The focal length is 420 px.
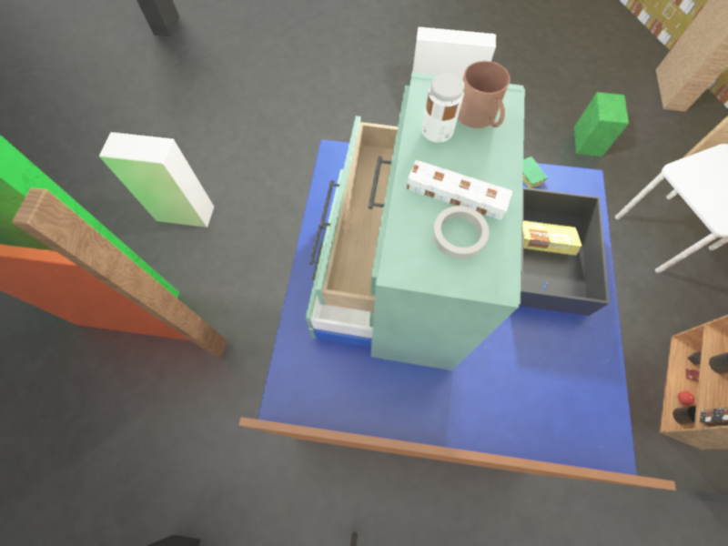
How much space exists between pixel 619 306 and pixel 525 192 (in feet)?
4.268

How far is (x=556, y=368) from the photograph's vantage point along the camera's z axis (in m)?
1.275

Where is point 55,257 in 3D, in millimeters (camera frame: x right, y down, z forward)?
(-999, -49, 1344)

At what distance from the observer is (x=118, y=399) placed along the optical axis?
208.3 cm

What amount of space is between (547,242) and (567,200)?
17.8 centimetres

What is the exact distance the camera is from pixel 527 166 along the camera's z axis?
154.1 cm

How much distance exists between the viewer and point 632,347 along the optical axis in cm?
219.0

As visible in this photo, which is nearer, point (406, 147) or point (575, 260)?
point (406, 147)

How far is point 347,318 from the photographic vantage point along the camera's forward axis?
3.933 feet

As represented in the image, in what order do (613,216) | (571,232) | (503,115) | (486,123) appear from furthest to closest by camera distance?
(613,216) > (571,232) > (486,123) > (503,115)

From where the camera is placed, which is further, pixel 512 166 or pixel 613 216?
pixel 613 216

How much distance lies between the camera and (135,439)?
6.596ft

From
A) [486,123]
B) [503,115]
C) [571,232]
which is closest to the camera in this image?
[503,115]

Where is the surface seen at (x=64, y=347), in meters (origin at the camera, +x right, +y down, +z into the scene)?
(-1.580, 0.391, 2.191)

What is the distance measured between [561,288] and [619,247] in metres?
1.359

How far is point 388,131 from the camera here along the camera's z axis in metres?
1.095

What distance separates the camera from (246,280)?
2.342m

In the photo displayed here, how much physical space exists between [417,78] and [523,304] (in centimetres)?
77.7

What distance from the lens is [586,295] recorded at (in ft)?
4.478

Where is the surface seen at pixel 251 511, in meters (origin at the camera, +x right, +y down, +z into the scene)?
(-0.510, 1.085, 1.887)

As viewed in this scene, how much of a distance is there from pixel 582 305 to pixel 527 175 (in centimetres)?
52.7

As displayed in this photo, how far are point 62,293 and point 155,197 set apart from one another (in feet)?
2.472
